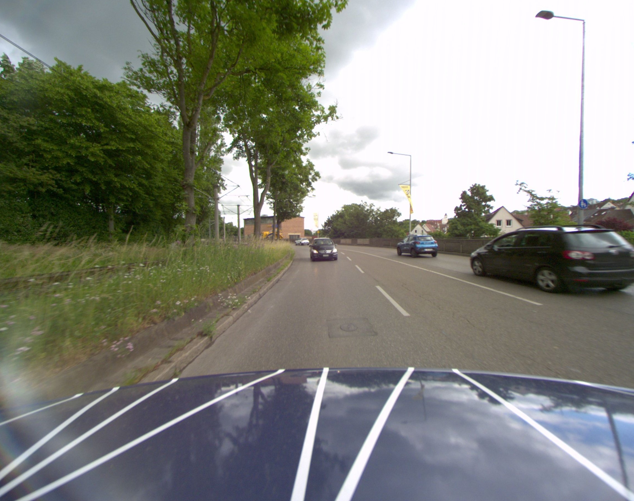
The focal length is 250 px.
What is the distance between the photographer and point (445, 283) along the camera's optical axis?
7.96 meters

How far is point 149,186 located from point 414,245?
72.6 feet

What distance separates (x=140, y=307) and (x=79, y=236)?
22.0 meters

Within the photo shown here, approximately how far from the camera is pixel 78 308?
321cm

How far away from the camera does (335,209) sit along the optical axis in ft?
240

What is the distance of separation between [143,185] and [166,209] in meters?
7.55

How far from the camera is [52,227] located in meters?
17.4

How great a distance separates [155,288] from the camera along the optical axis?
3921 millimetres

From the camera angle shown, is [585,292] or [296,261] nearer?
[585,292]

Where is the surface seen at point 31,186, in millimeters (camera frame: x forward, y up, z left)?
(15336, 3780, 16635)

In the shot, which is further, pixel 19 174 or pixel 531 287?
pixel 19 174

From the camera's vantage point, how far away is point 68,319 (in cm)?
261

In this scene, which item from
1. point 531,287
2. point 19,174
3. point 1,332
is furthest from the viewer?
point 19,174

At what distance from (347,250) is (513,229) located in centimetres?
3997

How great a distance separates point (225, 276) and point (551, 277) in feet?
25.2

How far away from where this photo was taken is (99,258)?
58.8 feet

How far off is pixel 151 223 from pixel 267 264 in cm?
2501

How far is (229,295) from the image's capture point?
6057 mm

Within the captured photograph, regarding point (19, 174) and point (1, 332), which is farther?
point (19, 174)

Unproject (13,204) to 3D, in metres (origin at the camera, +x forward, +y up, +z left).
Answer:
(15.03, 2.66, 17.25)

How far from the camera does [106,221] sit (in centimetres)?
2214

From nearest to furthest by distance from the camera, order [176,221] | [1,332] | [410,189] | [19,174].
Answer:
1. [1,332]
2. [19,174]
3. [410,189]
4. [176,221]

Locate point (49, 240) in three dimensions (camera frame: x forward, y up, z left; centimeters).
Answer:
(1772, 68, 1792)
